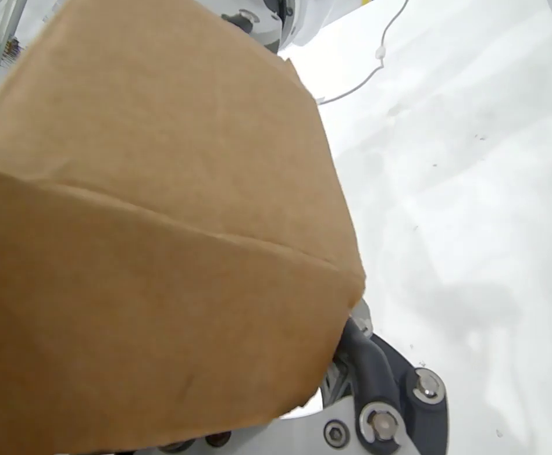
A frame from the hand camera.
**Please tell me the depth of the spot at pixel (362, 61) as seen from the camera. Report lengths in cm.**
About 48cm.

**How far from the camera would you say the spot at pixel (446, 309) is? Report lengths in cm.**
Close to 27cm.

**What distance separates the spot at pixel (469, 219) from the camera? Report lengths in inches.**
Around 11in.

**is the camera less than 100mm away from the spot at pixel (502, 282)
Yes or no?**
no

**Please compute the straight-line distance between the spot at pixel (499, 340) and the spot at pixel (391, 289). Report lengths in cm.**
Best guess: 11cm.

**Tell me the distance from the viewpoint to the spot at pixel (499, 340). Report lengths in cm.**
23cm, roughly.

